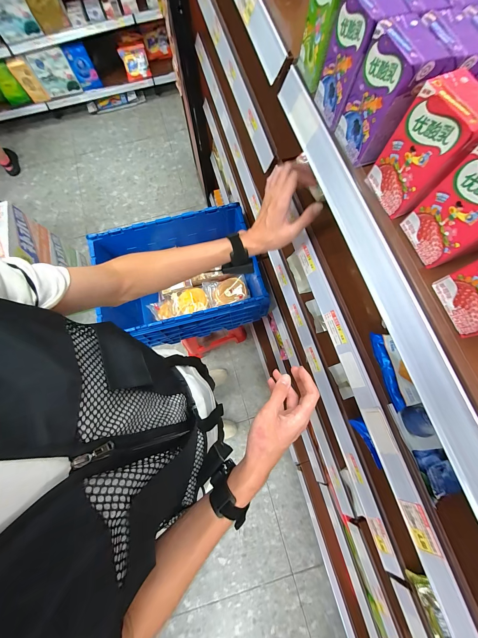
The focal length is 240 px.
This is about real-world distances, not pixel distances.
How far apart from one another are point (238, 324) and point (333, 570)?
1349mm

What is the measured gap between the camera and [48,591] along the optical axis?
0.520 feet

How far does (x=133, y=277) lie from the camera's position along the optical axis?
42.2 centimetres

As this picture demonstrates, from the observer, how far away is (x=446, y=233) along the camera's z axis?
0.245m

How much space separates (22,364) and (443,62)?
0.453m

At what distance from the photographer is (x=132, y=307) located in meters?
1.102

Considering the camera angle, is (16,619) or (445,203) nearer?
(16,619)

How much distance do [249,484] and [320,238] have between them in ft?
1.442

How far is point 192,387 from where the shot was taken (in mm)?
507

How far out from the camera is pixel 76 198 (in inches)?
73.00

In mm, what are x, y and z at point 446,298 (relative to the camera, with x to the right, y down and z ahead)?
(223, -22, 261)

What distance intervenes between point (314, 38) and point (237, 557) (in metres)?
1.912

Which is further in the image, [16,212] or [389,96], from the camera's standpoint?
[16,212]

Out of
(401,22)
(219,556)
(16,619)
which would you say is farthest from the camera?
(219,556)

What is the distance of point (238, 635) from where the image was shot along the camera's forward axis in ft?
4.028

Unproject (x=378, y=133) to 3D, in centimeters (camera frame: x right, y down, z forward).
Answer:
(15.8, -21.0, 27.4)

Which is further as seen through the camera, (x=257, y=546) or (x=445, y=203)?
(x=257, y=546)

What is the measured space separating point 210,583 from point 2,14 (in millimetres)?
3416

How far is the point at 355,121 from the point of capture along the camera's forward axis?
293mm

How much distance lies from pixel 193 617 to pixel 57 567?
1730 millimetres

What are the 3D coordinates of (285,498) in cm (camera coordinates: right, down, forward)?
(26.0, 100.5, 135.5)

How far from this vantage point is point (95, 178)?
1.922 metres

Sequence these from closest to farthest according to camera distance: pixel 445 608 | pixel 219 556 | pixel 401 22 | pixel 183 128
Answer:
pixel 401 22
pixel 445 608
pixel 219 556
pixel 183 128
